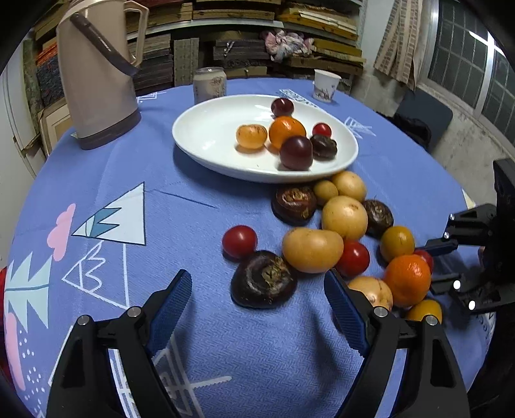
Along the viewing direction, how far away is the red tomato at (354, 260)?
approx. 0.137 metres
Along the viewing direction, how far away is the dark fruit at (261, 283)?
approx. 0.126 metres
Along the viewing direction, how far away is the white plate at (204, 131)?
approx. 0.267 metres
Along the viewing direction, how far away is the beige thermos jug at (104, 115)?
approx. 0.243 metres
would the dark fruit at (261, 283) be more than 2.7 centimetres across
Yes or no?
yes
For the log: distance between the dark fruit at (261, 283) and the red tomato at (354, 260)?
approx. 0.073 metres
